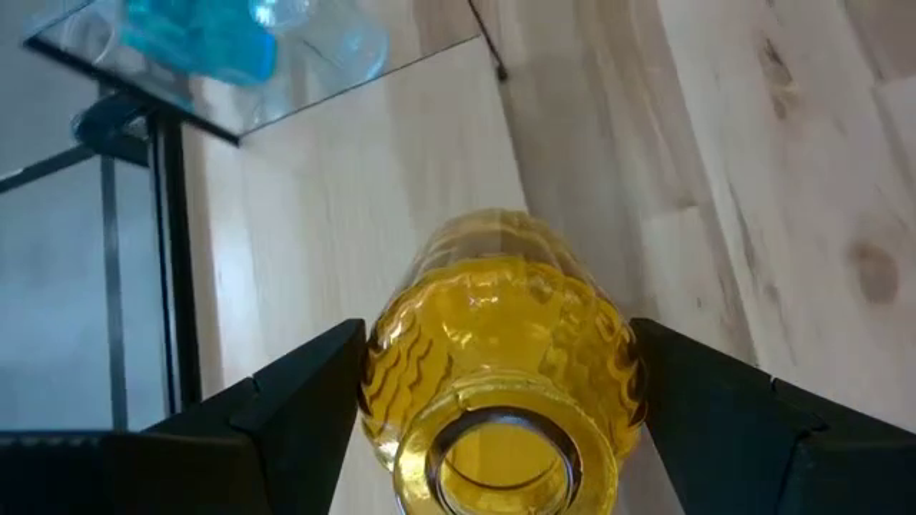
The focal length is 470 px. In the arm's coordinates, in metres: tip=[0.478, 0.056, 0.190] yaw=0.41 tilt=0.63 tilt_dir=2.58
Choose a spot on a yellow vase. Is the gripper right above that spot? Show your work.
Yellow vase: at (501, 394)
Where the gripper would land: (503, 342)
Gap right in the image ≈ 0.007 m
Gap up in the image ≈ -0.009 m
Image right, in the arm's axes = (cos(yaw), sin(yaw)) = (cos(0.41), sin(0.41)) = (0.917, 0.399)
Image up, in the arm's axes = (-sin(yaw), cos(yaw)) = (-0.399, 0.917)
Move = gap right × image right + gap up × image up = 0.007 × (0.917, 0.399) + (-0.009) × (-0.399, 0.917) = (0.010, -0.005) m
New position = tip + move = (0.478, 0.056) + (0.010, -0.005) = (0.488, 0.051) m
Length of the move = √(0.010² + (-0.005)²) = 0.011 m
Lined up (within 0.02 m)? 0.011 < 0.02, so yes
